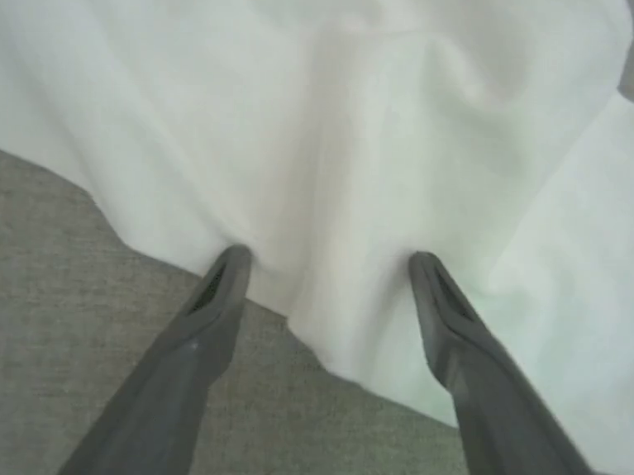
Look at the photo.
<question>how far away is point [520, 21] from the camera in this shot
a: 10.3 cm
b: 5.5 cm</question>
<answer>a: 10.3 cm</answer>
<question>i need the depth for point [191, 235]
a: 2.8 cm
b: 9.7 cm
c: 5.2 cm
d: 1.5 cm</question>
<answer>b: 9.7 cm</answer>
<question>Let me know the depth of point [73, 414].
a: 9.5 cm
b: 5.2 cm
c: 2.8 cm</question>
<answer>a: 9.5 cm</answer>
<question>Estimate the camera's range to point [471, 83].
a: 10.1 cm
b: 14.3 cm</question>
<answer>a: 10.1 cm</answer>
